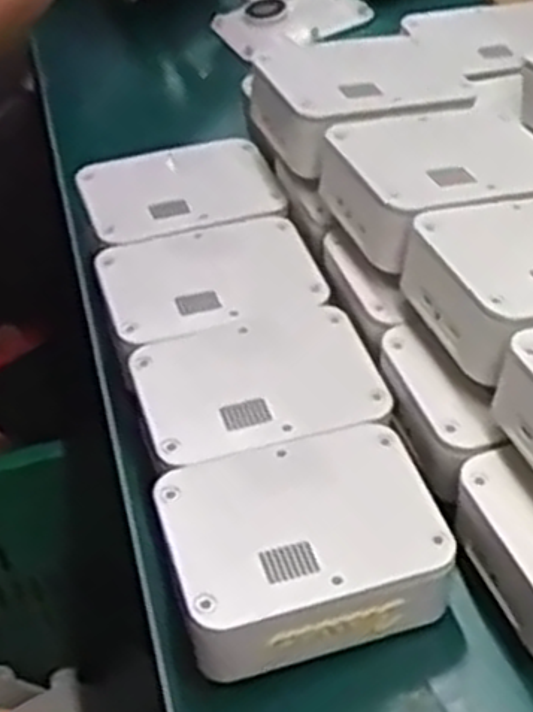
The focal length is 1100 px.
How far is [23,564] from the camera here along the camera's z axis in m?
1.163

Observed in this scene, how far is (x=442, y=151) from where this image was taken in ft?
2.067

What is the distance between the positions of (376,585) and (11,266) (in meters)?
1.003

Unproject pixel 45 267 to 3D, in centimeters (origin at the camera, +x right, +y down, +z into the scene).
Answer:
(-28.3, -11.4, 143.7)

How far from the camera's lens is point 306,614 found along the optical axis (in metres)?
0.496

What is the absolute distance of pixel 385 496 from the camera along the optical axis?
530 mm

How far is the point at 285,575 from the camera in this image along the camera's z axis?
504mm

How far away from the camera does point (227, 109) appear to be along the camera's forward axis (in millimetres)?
1033

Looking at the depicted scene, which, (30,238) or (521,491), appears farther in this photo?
(30,238)

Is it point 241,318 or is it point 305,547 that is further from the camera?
point 241,318

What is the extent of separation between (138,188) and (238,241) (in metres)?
0.094

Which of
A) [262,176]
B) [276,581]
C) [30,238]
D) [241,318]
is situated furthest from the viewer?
[30,238]

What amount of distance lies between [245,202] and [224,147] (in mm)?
75

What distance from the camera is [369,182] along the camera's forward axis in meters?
0.607

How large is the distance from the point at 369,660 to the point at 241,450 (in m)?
0.123

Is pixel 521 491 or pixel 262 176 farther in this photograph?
pixel 262 176

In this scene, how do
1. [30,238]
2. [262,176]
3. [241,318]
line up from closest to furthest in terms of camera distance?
[241,318]
[262,176]
[30,238]

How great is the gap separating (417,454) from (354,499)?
55 mm

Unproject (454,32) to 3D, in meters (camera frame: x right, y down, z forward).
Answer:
(0.141, -0.242, 0.812)

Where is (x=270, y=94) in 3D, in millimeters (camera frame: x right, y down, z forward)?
(3, -168, 706)

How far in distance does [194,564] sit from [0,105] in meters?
0.680

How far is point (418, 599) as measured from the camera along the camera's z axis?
0.510 meters

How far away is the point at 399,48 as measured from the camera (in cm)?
76.2
